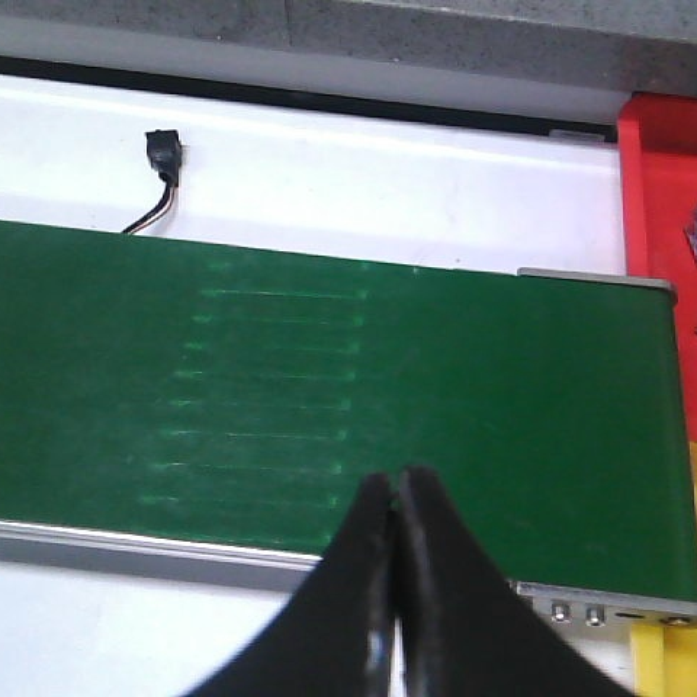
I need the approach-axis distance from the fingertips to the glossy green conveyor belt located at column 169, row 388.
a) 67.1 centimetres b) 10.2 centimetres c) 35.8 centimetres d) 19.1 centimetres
d)
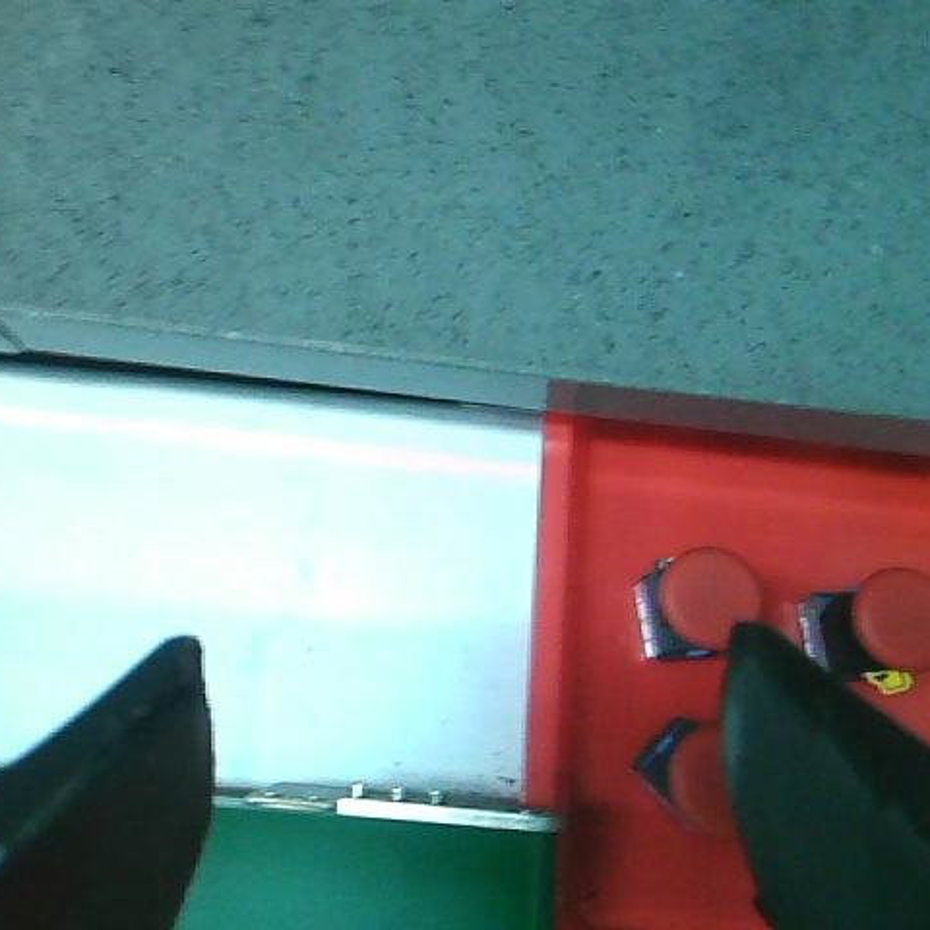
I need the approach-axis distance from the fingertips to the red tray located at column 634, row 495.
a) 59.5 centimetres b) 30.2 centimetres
b)
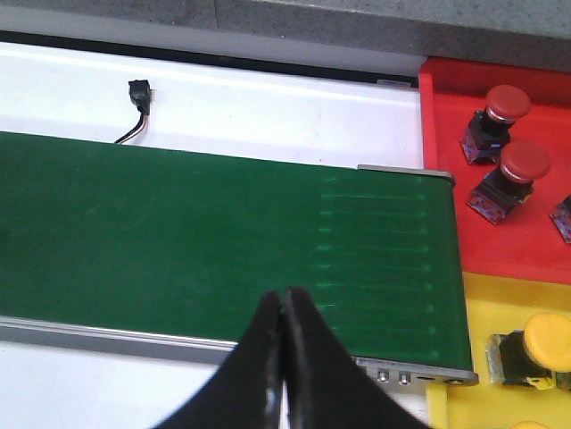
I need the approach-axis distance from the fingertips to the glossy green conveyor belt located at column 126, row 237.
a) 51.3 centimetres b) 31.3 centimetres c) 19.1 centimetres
c)
